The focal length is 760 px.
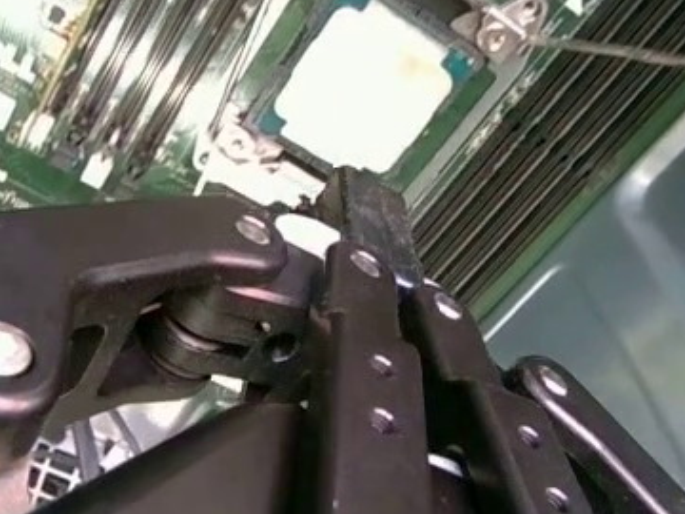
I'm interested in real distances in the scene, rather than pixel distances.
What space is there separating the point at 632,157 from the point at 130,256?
203 millimetres

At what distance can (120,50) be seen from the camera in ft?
0.725

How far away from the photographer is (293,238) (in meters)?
0.136

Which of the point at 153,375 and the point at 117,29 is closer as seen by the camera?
the point at 153,375

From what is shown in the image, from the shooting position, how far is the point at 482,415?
97 millimetres

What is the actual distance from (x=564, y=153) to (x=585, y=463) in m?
0.154

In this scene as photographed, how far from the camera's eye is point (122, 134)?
0.233 meters

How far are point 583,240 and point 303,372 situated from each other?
0.592 feet

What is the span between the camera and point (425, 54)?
223 millimetres

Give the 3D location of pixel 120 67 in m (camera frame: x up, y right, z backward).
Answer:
(0.057, -0.066, -0.224)

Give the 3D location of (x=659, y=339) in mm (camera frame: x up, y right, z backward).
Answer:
(-23, 87, -213)

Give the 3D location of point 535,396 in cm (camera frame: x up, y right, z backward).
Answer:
(-2.1, 2.9, -11.7)

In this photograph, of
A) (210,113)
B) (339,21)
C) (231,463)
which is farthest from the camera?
(210,113)

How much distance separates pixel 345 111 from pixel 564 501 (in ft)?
0.532

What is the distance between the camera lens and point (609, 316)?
23.4 cm

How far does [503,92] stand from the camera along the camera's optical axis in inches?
9.39

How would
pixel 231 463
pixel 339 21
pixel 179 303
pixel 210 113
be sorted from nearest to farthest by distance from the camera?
pixel 231 463
pixel 179 303
pixel 339 21
pixel 210 113

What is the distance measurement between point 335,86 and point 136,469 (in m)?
0.172

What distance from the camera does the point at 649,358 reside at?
21.2 cm

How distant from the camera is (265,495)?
0.242 feet

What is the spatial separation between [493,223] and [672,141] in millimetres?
62

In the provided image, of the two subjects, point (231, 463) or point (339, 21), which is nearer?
point (231, 463)

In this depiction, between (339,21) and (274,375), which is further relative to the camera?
(339,21)
